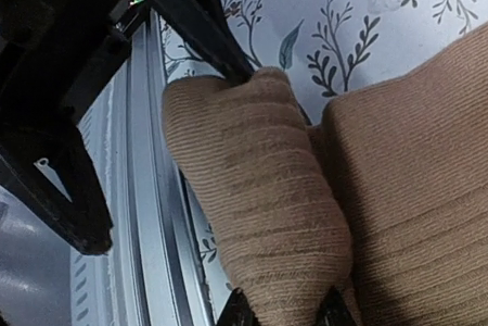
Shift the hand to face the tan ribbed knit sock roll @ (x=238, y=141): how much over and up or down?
0.5 inches to the left, then 1.5 inches up

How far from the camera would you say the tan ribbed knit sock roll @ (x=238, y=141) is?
about 3.8 inches

